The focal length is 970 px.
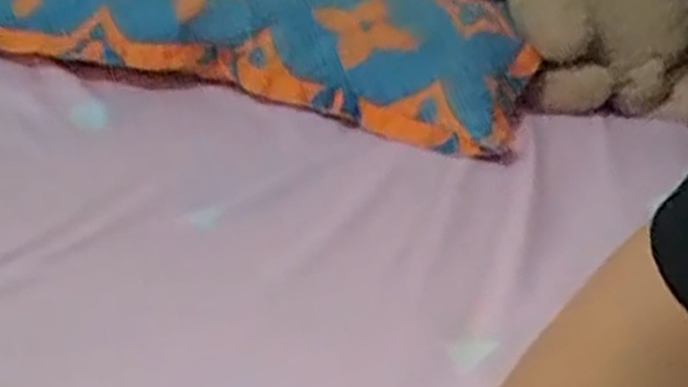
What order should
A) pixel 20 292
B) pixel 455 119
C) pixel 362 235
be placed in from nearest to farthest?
pixel 20 292, pixel 362 235, pixel 455 119

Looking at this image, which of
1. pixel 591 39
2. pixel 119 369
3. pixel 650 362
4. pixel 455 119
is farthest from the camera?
pixel 591 39

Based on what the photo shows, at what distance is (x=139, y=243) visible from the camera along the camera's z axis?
84.3 centimetres

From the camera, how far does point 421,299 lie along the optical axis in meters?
0.827

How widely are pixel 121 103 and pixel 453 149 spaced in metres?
0.392

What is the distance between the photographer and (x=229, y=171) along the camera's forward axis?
0.954 m

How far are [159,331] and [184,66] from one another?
0.438 metres

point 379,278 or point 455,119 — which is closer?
point 379,278

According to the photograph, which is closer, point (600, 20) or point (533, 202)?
point (533, 202)

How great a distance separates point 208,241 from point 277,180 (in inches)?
4.99

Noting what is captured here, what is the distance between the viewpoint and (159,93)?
1.132 metres

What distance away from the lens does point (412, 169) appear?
101.7 cm

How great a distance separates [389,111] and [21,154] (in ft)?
1.322

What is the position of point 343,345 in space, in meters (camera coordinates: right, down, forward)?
(-0.001, 0.119, 0.761)

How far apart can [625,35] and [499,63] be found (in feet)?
0.555

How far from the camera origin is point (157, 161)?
1022 mm

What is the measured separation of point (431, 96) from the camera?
1.060 metres

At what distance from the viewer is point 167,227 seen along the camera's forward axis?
0.867 metres

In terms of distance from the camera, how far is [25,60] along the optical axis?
3.610 feet

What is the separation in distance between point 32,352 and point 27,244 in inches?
5.12

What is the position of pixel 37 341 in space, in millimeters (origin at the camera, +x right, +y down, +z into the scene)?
(-233, 113, 731)

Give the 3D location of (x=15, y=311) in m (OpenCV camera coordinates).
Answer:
(-0.259, 0.094, 0.758)
